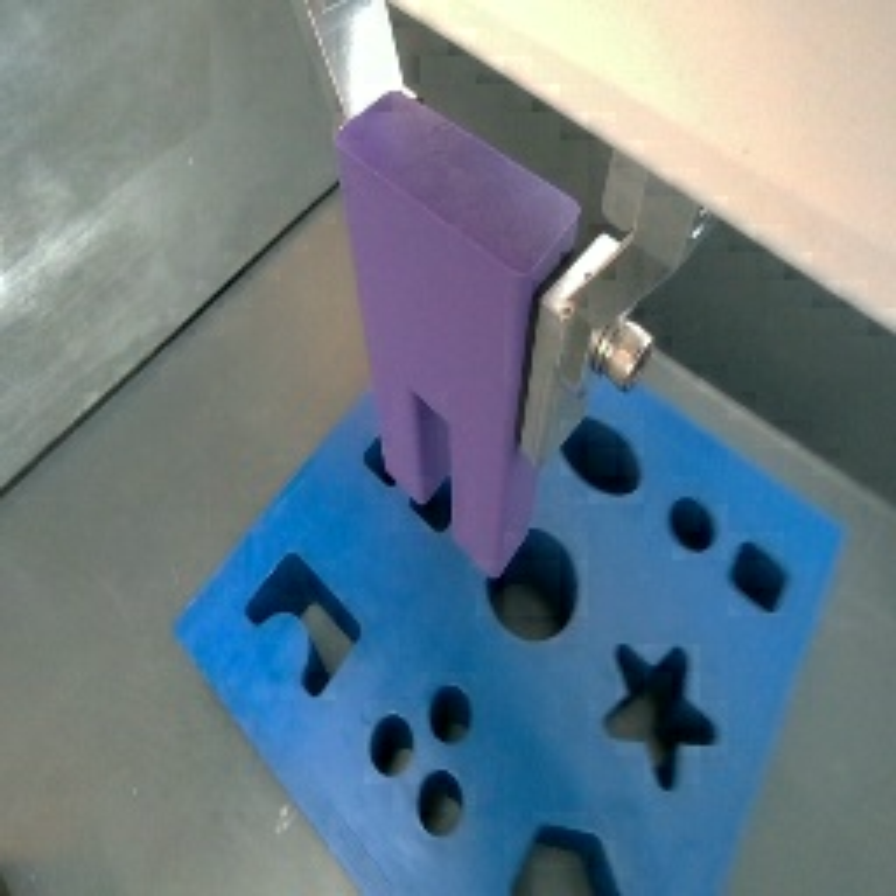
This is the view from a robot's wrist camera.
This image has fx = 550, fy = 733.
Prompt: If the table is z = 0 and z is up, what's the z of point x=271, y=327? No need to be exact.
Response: 0 cm

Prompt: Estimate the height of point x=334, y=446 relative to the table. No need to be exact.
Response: 5 cm

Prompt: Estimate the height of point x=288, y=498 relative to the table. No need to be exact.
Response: 5 cm

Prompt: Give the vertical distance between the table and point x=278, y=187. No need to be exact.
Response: 2 cm

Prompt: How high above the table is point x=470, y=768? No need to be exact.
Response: 5 cm

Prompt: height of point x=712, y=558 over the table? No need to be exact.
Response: 5 cm

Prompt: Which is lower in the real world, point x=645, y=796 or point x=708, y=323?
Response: point x=708, y=323

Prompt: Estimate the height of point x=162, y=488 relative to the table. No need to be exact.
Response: 0 cm

